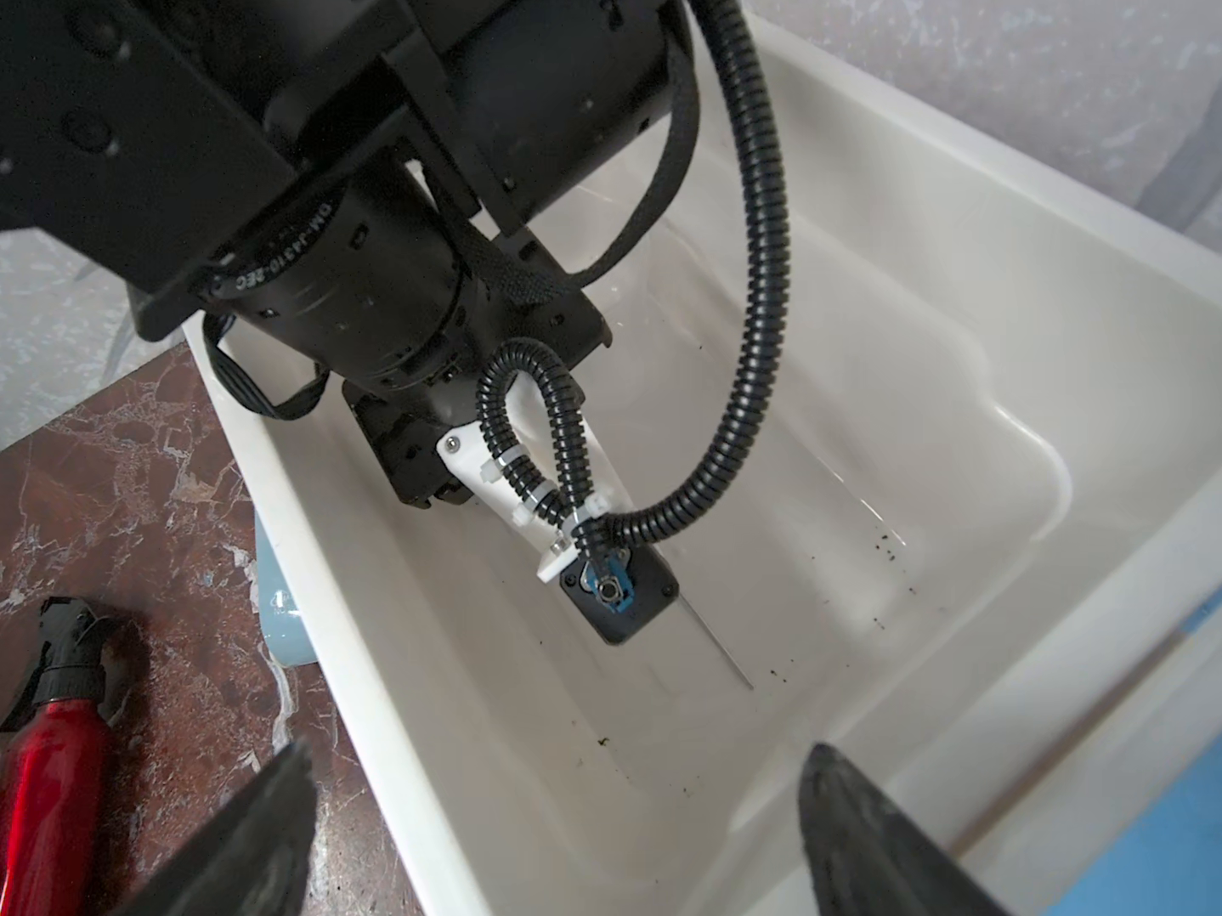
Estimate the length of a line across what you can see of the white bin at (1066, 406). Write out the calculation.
Physical size ≈ 23.9 cm
Edges: (361, 758), (1173, 233)
Apparent size = sqrt((1173 - 361)^2 + (758 - 233)^2) = 967 px
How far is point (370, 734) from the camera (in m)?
0.138
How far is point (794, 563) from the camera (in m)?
0.294
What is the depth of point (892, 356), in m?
0.236
